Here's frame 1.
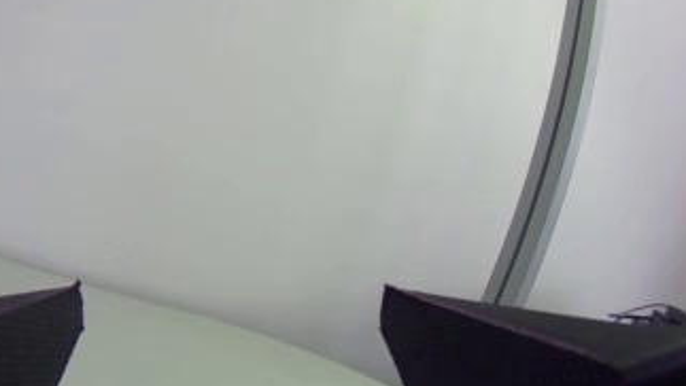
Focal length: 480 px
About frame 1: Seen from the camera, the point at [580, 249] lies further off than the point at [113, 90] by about 20.6 inches.
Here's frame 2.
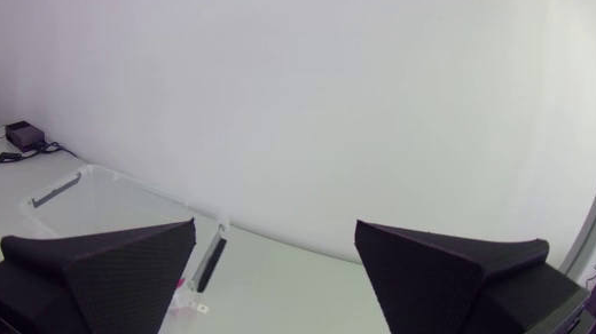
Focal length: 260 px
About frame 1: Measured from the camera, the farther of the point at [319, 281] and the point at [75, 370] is the point at [319, 281].
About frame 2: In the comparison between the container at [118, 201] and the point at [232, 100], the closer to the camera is the container at [118, 201].
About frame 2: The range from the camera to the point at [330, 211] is 23.5 inches.
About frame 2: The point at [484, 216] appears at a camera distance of 21.4 inches.
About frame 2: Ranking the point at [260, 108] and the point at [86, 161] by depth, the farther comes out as the point at [86, 161].
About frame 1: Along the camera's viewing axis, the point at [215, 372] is 23.3 inches out.
